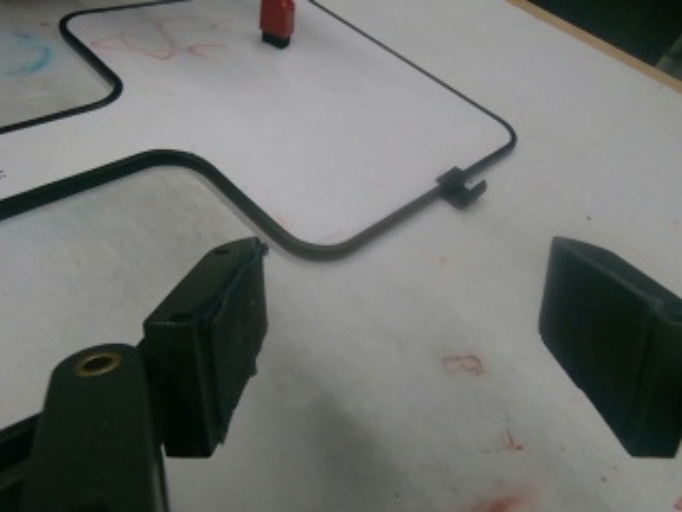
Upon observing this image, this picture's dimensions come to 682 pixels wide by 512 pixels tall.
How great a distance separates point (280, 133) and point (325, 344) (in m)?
0.107

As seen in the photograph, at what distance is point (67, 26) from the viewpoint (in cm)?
23.8

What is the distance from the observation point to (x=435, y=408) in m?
0.139

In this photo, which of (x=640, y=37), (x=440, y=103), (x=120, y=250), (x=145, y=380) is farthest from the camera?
(x=640, y=37)

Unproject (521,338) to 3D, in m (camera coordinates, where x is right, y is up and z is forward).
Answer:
(0.065, -0.030, 0.163)

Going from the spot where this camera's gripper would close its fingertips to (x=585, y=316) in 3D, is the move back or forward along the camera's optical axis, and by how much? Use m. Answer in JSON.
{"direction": "back", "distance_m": 0.025}

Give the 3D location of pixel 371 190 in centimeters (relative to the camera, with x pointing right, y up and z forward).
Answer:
(1.3, 2.8, 19.6)

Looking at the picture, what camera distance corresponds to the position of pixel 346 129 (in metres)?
0.223

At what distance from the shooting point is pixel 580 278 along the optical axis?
0.290 ft

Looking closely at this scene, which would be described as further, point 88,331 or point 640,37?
point 640,37

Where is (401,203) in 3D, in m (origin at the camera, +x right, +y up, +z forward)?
(0.026, 0.022, 0.194)

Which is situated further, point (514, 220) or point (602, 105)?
point (602, 105)

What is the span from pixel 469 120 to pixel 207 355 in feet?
0.723

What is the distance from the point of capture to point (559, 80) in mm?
319

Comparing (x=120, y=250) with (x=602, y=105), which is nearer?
(x=120, y=250)

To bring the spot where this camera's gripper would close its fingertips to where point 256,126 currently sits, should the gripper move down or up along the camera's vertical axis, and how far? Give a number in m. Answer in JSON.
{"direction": "up", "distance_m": 0.065}

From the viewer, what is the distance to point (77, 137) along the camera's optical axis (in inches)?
7.30

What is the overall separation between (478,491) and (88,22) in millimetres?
276

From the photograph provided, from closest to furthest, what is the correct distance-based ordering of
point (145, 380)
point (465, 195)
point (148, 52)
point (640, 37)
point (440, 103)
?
point (145, 380) → point (465, 195) → point (148, 52) → point (440, 103) → point (640, 37)

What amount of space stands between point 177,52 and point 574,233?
0.708 feet

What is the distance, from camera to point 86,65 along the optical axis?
22.5 cm

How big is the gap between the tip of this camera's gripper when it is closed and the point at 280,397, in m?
0.052

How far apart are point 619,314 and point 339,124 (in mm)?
171

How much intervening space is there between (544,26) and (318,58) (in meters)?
0.239

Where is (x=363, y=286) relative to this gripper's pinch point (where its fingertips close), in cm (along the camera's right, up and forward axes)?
(-0.7, -0.5, 5.4)

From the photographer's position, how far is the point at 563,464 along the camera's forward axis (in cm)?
13.4

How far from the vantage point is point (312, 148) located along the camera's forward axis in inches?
8.22
